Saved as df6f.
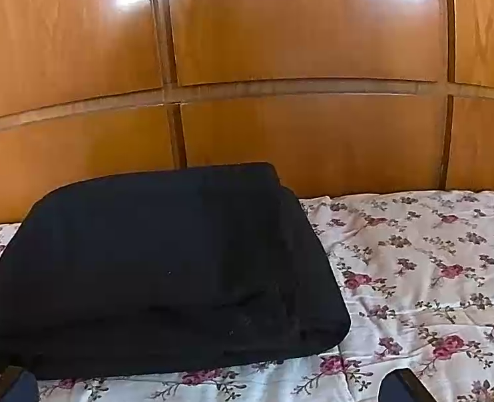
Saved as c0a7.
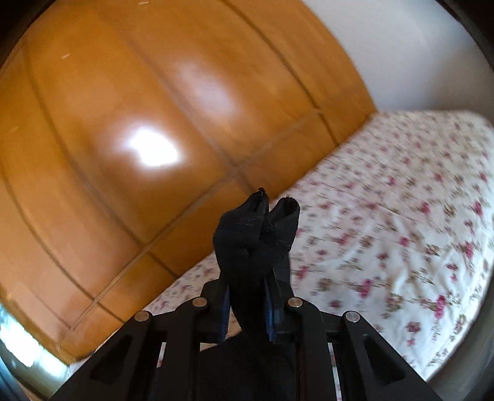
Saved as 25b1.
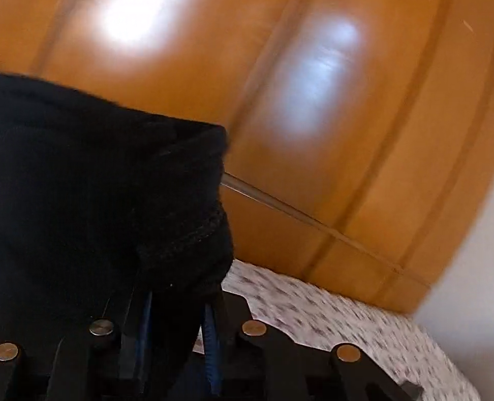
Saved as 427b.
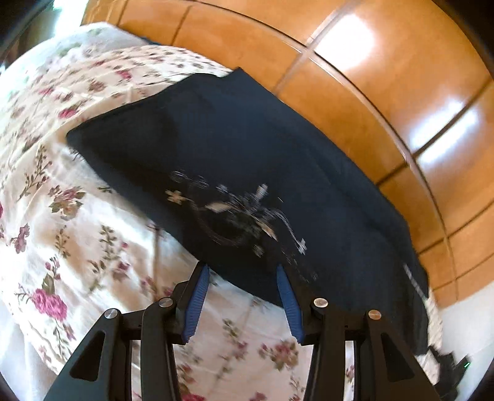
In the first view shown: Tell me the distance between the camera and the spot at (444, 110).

~54.2 cm

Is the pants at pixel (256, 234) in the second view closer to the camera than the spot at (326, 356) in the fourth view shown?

No

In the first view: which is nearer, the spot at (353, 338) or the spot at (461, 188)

The spot at (353, 338)

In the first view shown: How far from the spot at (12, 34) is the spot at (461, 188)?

~70.6 cm

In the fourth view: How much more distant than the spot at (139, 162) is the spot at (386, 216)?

~15.4 cm

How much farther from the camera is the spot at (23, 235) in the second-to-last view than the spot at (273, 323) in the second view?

3.5 cm

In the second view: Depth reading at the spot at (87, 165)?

~43.9 cm

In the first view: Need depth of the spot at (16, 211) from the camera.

~57.5 cm

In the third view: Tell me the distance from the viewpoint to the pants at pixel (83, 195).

~9.3 cm

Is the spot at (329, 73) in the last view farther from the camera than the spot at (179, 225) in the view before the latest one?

Yes

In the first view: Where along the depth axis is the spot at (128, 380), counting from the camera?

~27.0 cm

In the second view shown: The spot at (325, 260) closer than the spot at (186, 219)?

Yes

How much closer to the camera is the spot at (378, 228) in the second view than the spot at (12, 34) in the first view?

18.5 cm

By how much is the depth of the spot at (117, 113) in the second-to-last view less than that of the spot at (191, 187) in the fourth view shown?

5.1 cm

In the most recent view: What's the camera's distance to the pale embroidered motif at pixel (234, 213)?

~14.8 cm

